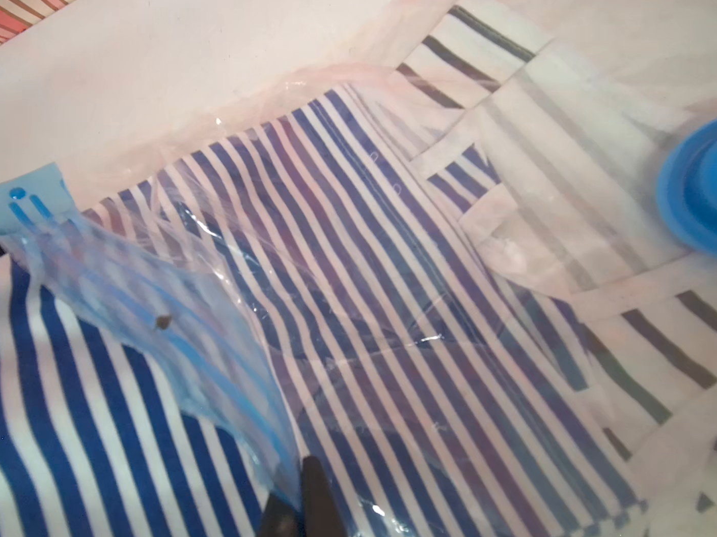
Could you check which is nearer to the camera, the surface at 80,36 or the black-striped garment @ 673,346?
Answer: The black-striped garment @ 673,346 is the nearer one.
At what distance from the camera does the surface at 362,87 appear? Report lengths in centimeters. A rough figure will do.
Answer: Around 21 centimeters.
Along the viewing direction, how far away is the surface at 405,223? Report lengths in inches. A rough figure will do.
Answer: 7 inches.
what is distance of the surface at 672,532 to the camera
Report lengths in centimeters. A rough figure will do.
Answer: 14 centimeters from the camera.
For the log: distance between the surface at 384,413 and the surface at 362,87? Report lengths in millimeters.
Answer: It comes to 167 millimeters.
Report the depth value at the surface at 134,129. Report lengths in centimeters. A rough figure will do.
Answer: 24 centimeters or so.
